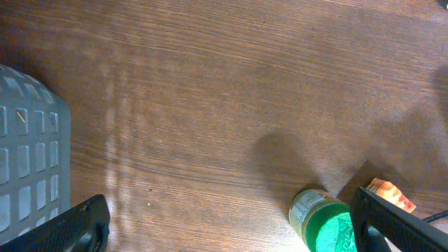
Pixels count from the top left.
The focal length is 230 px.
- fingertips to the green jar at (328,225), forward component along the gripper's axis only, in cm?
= 8.6
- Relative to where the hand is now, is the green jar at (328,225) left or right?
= right
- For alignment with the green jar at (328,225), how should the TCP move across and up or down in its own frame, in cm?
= right: 10.3 and down: 11.3
